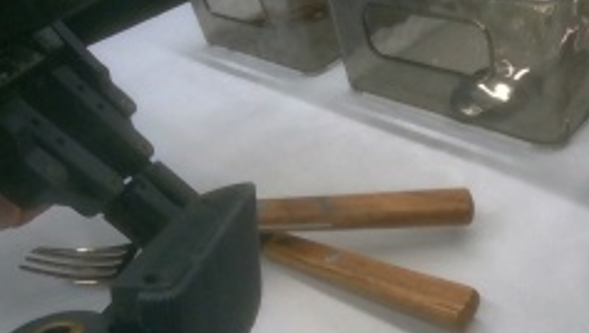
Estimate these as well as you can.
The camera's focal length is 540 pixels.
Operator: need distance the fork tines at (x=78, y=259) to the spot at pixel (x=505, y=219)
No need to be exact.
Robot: 8 in
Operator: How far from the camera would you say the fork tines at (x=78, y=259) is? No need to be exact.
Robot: 11 in
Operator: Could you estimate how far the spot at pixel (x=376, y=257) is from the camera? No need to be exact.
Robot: 9 in
